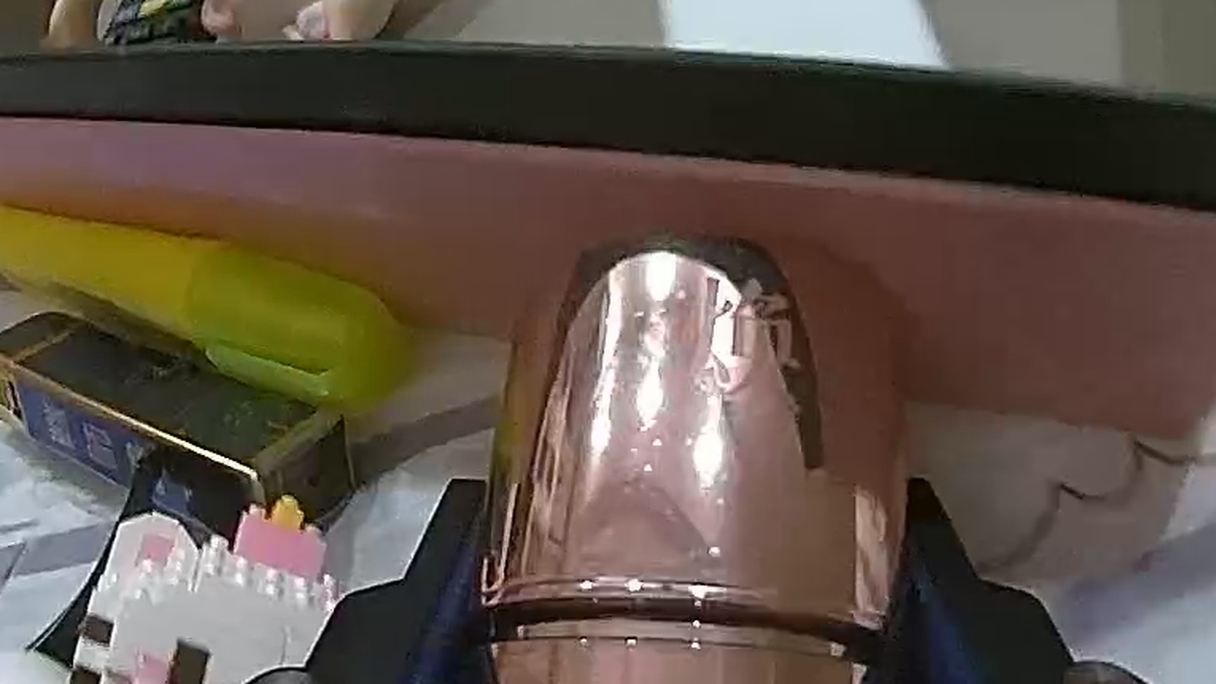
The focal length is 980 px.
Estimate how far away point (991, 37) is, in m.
0.16
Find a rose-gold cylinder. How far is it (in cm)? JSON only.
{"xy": [697, 505], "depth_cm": 8.8}
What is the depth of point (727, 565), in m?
0.08
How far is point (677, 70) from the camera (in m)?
0.09
